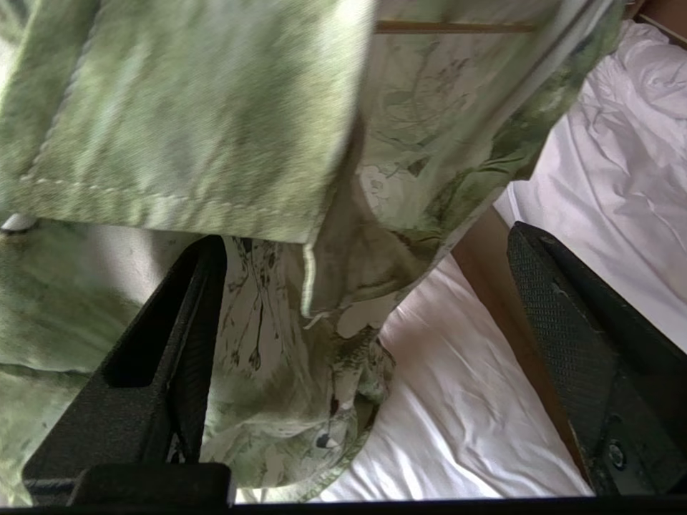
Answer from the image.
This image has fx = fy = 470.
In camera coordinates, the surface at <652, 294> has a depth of 111.2 cm.
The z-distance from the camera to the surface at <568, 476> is 69.3 cm.
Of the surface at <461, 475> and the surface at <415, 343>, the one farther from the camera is the surface at <415, 343>.
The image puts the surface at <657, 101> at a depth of 142.8 cm.
